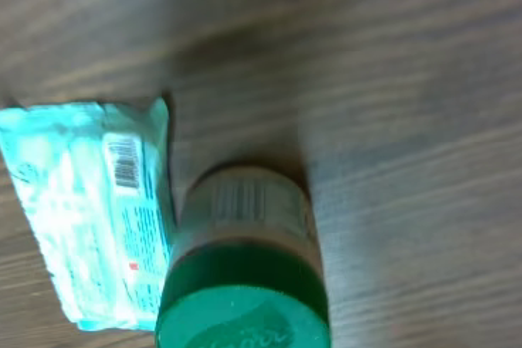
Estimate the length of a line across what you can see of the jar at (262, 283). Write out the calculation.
Actual size ≈ 5.8 cm
Edge pixels: (165, 283), (322, 283)
Size in pixels = 322 − 165 = 157 px
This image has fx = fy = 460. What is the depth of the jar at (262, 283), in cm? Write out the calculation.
Distance = focal length × actual size / size in pixels = 460 × 5.8 / 157 = 17.0 cm
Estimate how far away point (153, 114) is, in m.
0.20
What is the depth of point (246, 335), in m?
0.17
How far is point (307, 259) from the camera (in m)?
0.17
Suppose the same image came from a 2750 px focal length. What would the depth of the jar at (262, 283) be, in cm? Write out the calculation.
Distance = focal length × actual size / size in pixels = 2750 × 5.8 / 157 = 101.6 cm
